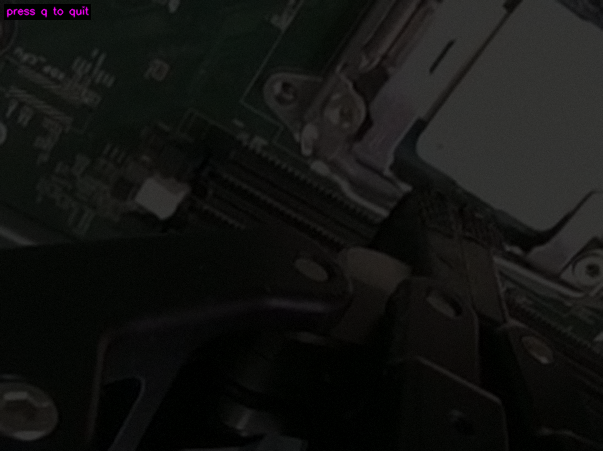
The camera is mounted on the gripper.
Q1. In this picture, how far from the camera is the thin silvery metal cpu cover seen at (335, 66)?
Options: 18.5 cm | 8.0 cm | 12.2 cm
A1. 18.5 cm

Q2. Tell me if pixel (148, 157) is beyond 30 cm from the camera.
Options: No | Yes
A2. No

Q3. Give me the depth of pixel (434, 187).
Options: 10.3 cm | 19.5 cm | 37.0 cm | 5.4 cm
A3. 19.5 cm

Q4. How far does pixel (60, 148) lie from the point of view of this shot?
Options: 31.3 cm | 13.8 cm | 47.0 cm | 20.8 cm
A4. 20.8 cm

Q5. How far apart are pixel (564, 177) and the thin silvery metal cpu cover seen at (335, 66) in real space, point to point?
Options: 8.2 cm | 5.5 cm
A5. 5.5 cm

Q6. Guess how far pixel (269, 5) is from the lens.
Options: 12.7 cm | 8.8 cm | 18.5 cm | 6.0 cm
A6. 18.5 cm

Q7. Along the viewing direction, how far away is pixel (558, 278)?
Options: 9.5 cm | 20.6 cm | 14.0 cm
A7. 20.6 cm

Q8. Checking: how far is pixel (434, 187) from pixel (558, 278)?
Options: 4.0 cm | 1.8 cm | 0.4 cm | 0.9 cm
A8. 4.0 cm

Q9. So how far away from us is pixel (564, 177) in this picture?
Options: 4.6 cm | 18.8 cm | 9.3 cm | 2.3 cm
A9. 18.8 cm

